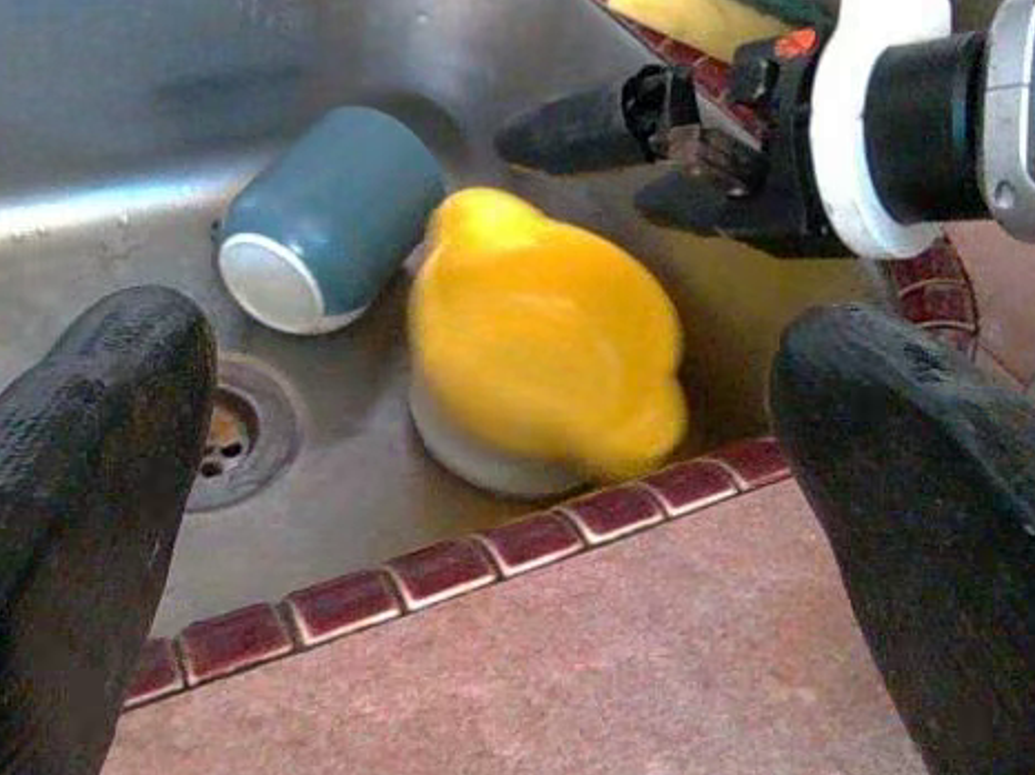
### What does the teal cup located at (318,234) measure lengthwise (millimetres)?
115

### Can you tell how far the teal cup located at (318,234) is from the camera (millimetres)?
390

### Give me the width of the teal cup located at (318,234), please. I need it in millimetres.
74

